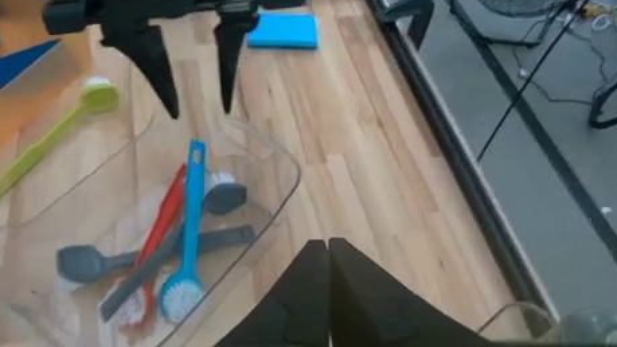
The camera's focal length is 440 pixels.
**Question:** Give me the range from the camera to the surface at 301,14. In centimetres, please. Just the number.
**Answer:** 71.2

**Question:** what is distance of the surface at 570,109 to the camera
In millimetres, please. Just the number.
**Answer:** 1905

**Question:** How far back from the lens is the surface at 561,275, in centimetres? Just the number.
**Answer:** 145.4

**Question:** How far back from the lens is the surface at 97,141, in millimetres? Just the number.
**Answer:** 525

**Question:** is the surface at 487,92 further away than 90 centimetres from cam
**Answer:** Yep.

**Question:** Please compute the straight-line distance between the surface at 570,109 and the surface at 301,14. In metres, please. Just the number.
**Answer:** 1.638

